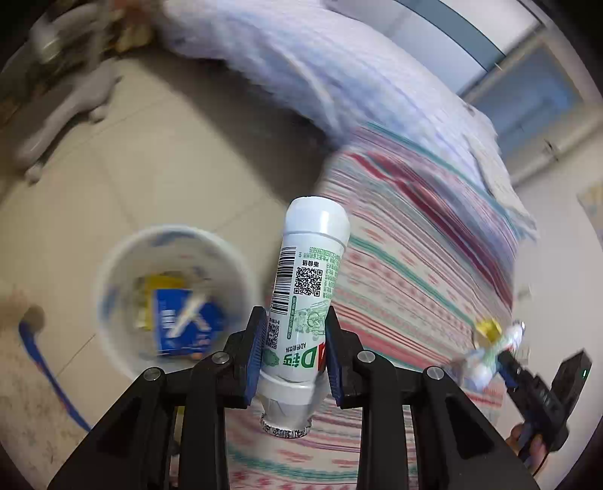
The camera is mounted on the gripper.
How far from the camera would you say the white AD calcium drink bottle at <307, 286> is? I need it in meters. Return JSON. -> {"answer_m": 0.094}
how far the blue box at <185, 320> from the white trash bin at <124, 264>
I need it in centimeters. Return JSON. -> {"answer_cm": 12.3}
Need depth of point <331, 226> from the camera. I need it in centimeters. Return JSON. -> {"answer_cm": 10.1}
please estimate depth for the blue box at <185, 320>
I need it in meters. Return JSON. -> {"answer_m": 0.300}
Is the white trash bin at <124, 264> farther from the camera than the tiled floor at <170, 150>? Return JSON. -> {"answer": false}
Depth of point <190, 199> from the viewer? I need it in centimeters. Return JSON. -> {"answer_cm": 58.1}
